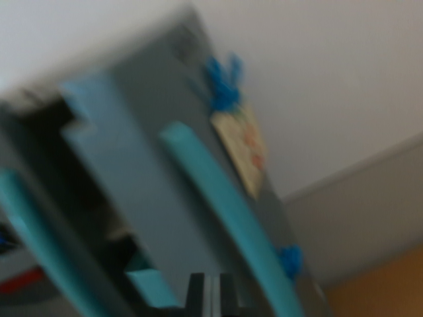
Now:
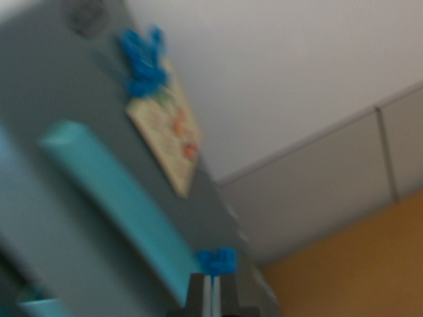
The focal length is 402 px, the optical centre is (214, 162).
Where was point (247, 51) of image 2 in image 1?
[313, 93]
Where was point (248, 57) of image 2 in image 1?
[313, 98]
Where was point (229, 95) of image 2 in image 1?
[294, 131]
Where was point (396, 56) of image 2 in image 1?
out of view
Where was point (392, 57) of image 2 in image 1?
out of view
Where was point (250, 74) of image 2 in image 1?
[315, 114]
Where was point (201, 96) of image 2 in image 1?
[269, 132]
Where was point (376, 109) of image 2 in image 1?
out of view
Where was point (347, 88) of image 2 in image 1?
[406, 129]
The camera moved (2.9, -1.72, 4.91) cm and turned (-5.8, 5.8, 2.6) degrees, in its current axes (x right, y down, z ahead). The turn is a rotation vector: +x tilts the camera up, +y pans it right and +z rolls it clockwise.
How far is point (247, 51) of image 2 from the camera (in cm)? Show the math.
Same point in image 1: (313, 93)
Lens distortion: small
With the camera's turn undone = (313, 93) rotated by (5.8, -5.8, -2.6) degrees = (268, 48)
Shift in x = 268 - 247 = 21 px
Pixels from centre = 268 - 214 = 54 px
Depth = (focal length · move right - pixels from centre · move ahead) / shift = (402 · 2.9 - 54 · 4.91) / 21 = (1165.8 - 265.14) / 21 = 900.66 / 21 = 42.9 cm
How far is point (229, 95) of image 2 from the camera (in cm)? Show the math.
Same point in image 1: (294, 131)
Lens distortion: small
With the camera's turn undone = (294, 131) rotated by (5.8, -5.8, -2.6) degrees = (251, 88)
Shift in x = 251 - 229 = 22 px
Pixels from centre = 251 - 214 = 37 px
Depth = (focal length · move right - pixels from centre · move ahead) / shift = (402 · 2.9 - 37 · 4.91) / 22 = (1165.8 - 181.67) / 22 = 984.13 / 22 = 44.7 cm
